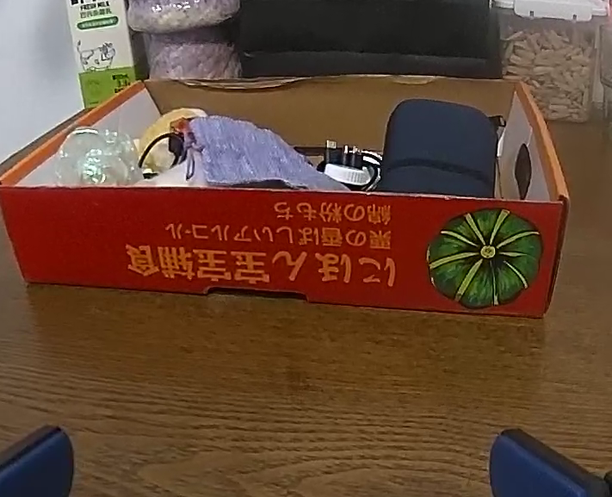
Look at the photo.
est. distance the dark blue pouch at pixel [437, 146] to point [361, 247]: 0.096 meters.
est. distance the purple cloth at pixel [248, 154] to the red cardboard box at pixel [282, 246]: 0.106 meters.
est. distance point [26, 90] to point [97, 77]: 0.239 meters.
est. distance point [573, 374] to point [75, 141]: 0.322 meters.
